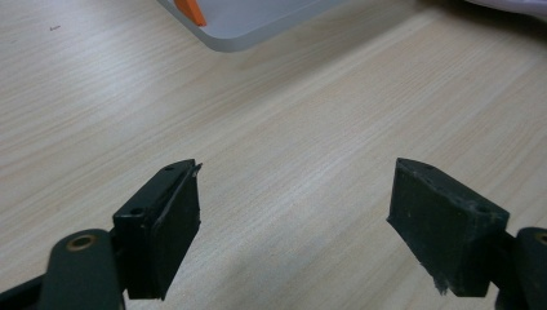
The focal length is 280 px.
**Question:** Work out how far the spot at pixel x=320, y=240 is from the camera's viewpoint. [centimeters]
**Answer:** About 13.0 centimeters from the camera.

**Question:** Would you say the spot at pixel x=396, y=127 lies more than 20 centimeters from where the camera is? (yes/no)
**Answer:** No.

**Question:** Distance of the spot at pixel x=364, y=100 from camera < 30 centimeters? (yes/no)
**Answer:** Yes.

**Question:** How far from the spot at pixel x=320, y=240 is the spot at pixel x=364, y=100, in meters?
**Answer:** 0.102 meters

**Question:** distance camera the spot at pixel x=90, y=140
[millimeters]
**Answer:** The spot at pixel x=90, y=140 sits about 166 millimeters away.

